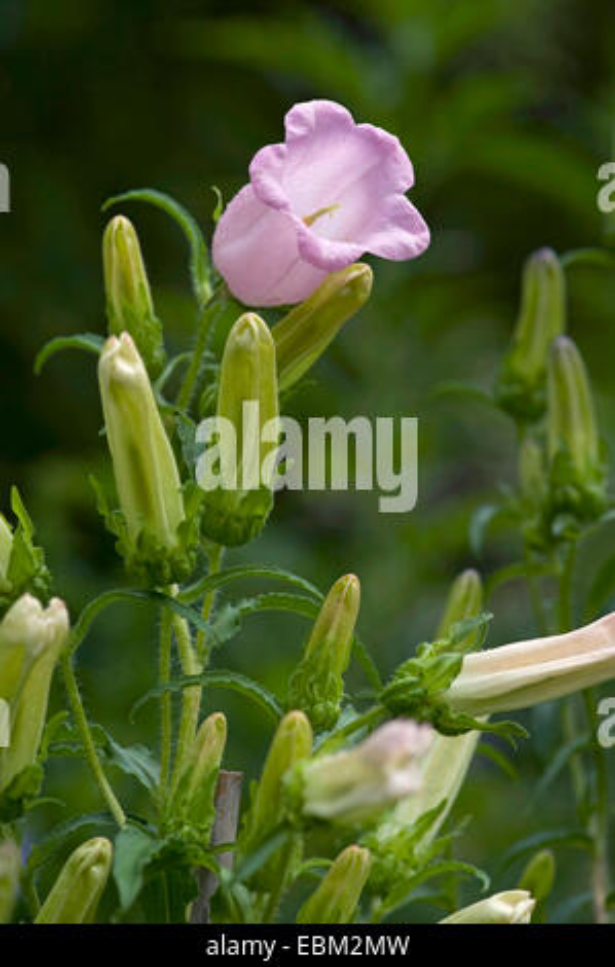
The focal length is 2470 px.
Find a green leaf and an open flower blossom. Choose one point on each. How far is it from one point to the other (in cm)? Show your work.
Green leaf: pixel (221, 684), depth ≈ 50.0 cm
Open flower blossom: pixel (317, 206), depth ≈ 54.4 cm
Difference in the image plane ≈ 10.3 cm
Depth difference = 54.4 - 50.0 = 4.4 cm
Straight-line distance = √(difference in the image plane² + depth difference²) = √(10.3² + 4.4²) = 11.2 cm
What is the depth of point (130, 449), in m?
0.51
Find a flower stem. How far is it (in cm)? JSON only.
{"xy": [89, 741], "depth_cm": 49.7}
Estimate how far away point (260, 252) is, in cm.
52.4
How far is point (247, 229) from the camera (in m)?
0.53
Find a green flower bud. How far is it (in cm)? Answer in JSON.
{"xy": [142, 468], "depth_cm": 50.7}
